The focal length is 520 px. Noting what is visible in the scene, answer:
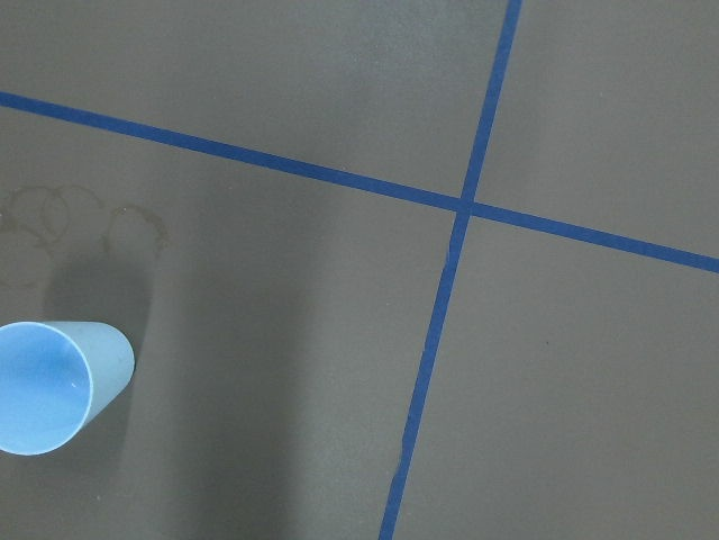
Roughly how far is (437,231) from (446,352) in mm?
90

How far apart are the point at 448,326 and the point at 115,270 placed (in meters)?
0.250

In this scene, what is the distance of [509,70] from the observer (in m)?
0.380

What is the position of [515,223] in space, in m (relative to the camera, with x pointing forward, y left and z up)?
(0.383, -0.115, 0.033)

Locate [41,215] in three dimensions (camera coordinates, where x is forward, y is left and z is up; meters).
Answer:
(0.379, 0.234, 0.039)

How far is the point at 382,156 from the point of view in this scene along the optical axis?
0.381 metres

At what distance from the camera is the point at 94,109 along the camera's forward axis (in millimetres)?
377

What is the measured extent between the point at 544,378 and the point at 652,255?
0.121 metres

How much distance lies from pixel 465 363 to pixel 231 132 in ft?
0.796

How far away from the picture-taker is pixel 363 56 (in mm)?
379

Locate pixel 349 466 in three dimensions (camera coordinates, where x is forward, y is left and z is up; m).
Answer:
(0.387, 0.007, -0.148)

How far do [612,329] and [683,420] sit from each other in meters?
0.088

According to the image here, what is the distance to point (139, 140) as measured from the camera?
378 mm

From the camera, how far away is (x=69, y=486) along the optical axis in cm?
38.6

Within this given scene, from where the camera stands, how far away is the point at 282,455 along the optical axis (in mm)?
386

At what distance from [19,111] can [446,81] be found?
313 millimetres

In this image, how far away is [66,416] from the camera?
13.76 inches

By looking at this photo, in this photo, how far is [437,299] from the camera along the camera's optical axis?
1.261ft
